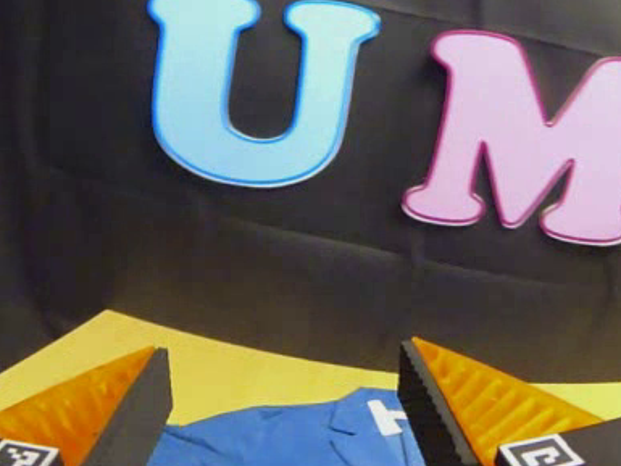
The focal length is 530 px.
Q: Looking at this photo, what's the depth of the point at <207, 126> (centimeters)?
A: 68.5 cm
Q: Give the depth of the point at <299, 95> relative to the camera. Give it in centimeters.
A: 66.6 cm
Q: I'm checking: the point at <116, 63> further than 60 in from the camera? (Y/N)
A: N
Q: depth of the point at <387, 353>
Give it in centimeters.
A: 81.7 cm
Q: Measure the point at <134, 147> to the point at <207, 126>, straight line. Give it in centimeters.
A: 12.3 cm
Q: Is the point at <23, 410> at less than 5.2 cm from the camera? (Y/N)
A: N
